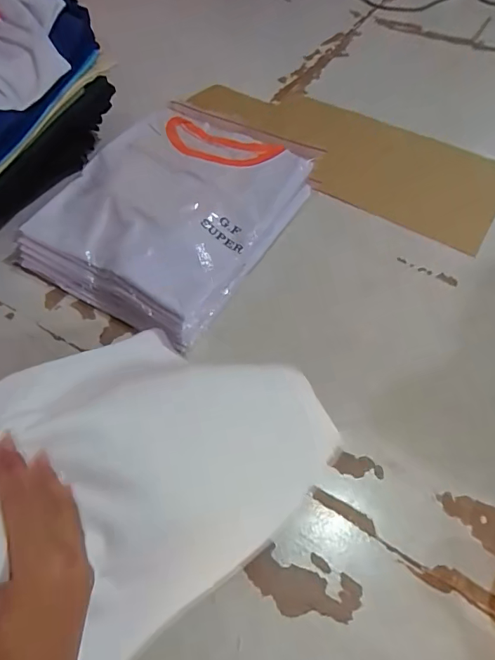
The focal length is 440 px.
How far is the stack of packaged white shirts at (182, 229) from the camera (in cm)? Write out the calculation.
Opposite edges: (231, 128), (89, 305)
True size ≈ 33.1 cm
Apparent size = √((231 - 89)² + (305 - 128)²) = 227 px
Depth = focal length × true size / apparent size = 440 × 33.1 / 227 = 64.2 cm
